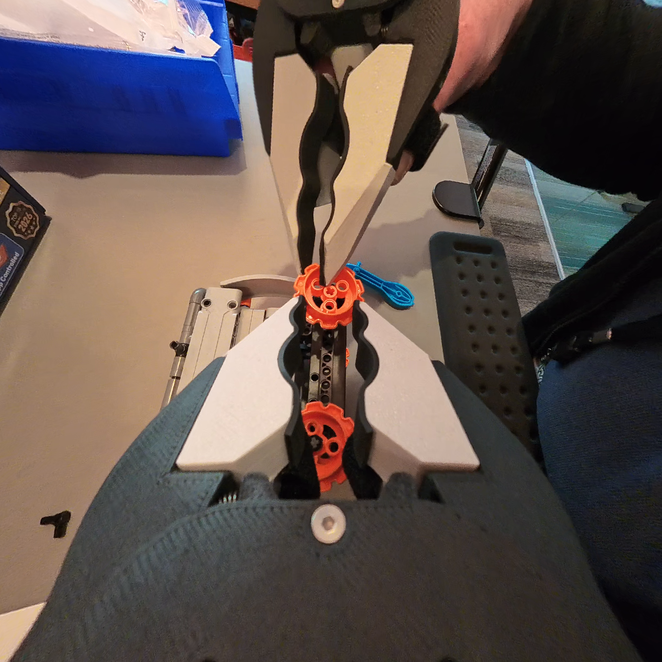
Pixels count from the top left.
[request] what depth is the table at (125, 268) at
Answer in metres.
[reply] 0.27 m
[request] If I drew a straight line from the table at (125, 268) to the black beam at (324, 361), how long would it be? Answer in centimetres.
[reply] 24 cm
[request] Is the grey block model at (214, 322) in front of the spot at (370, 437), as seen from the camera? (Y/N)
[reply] N
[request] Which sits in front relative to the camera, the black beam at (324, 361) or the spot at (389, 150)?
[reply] the spot at (389, 150)
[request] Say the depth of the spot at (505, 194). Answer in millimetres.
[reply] 1957 mm
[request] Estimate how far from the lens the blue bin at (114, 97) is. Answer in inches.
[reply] 10 in
